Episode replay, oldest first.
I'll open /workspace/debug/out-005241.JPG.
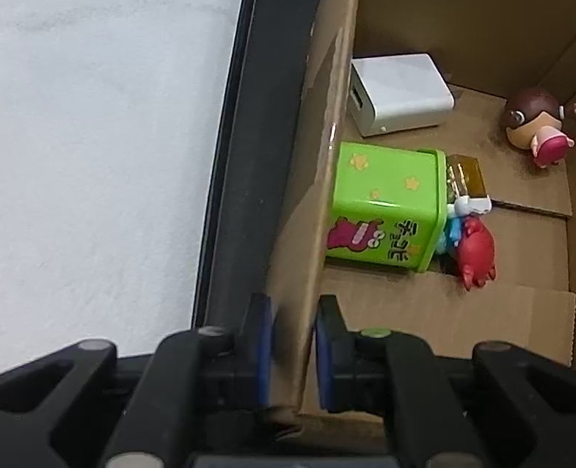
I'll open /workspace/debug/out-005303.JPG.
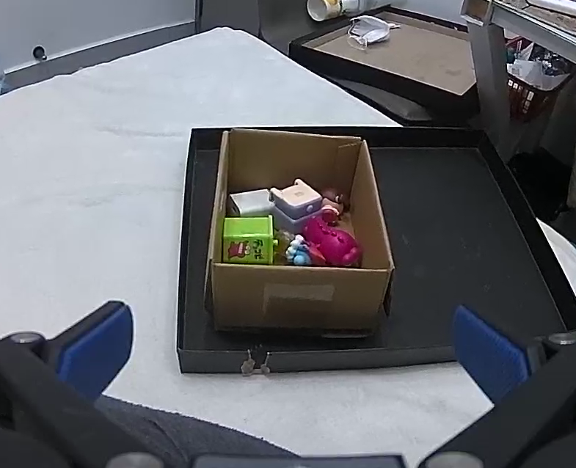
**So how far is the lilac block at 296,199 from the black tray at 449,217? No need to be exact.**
20 centimeters

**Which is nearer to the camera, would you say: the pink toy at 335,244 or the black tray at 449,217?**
the pink toy

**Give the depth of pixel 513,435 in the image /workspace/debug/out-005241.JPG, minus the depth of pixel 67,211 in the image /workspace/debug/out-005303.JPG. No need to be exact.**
-53 centimeters

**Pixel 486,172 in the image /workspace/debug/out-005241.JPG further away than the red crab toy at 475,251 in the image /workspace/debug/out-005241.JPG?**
yes

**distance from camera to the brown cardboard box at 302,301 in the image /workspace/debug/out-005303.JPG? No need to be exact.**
46 centimeters

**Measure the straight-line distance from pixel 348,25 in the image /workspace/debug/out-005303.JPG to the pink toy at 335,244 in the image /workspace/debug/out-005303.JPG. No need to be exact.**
73 centimeters

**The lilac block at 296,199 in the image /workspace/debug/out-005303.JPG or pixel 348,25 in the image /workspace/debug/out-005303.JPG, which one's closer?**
the lilac block at 296,199 in the image /workspace/debug/out-005303.JPG

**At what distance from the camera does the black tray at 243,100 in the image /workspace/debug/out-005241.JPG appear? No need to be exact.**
26 centimeters

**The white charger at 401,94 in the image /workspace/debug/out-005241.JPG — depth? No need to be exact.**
24 centimeters

